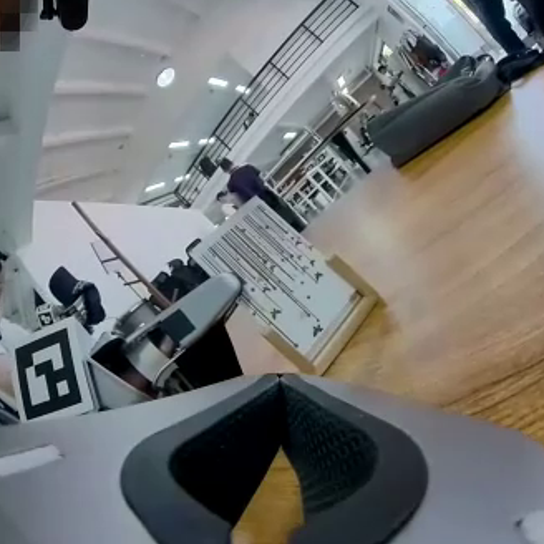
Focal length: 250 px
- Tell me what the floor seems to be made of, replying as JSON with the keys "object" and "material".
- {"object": "floor", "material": "wood"}
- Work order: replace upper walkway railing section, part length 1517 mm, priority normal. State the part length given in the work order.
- The part length given is 1517 mm.
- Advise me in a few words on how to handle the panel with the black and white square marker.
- Hold the edges; keep the pattern clean.
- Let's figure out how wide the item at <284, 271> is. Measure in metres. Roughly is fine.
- About 0.08 m.
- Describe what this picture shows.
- A tilted view from above a gripper shows a bright indoor space with a wooden surface, a board with long dark lines on it, a cluster of equipment beside a black and white marker, and people in the background near a railing.
